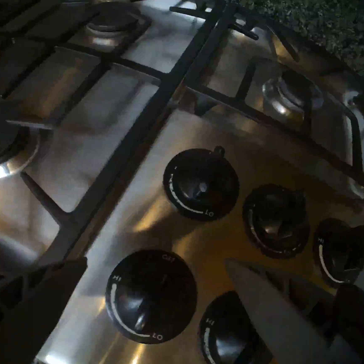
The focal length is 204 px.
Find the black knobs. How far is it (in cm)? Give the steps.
Position in the image: (151, 295)
Edges: (151, 249), (151, 344)
Apparent span = 344 − 249 = 95 px
True span ≈ 6.9 cm
Distance from the camera = focal length × true span / apparent span = 204 × 6.9 / 95 = 14.8 cm
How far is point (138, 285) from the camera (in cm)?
14.2
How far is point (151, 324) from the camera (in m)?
0.136
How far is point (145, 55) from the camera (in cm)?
25.7
